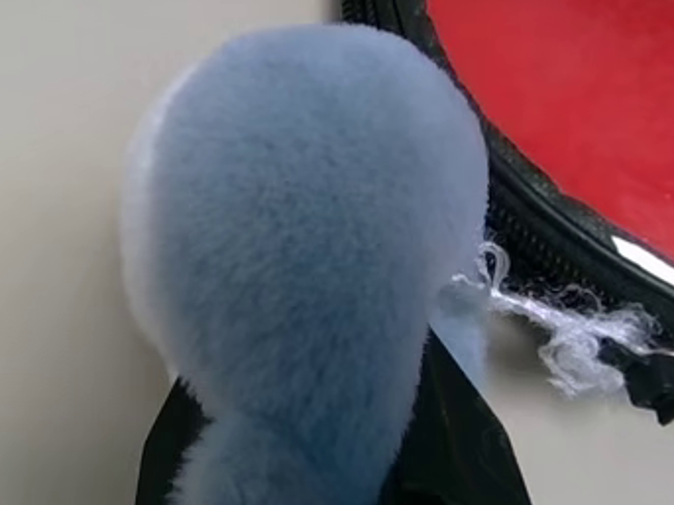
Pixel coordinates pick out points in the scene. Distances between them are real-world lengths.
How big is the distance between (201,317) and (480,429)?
3.4cm

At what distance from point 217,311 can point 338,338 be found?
0.50 inches

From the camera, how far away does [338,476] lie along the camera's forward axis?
74mm

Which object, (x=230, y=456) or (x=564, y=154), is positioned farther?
(x=564, y=154)

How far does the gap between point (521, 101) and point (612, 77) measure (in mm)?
19

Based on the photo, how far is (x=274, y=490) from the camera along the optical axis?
70 mm

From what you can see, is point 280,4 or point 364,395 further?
point 280,4

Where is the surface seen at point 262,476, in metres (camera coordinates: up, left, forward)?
(-0.021, 0.007, 0.071)

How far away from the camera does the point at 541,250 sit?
5.36 inches

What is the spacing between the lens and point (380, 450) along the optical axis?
7.8 centimetres

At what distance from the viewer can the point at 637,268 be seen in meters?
0.134

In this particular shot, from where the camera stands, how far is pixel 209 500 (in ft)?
0.230

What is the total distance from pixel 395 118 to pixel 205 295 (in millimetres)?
30

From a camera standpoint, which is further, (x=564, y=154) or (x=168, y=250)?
(x=564, y=154)

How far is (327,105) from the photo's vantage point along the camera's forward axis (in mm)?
88

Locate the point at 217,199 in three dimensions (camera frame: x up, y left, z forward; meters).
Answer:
(0.006, 0.013, 0.081)

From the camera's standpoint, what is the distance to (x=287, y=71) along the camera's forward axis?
0.296 ft

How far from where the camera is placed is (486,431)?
0.088 metres

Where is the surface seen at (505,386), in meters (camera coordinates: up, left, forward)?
(-0.025, -0.031, 0.146)

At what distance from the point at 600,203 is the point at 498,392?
0.125 feet
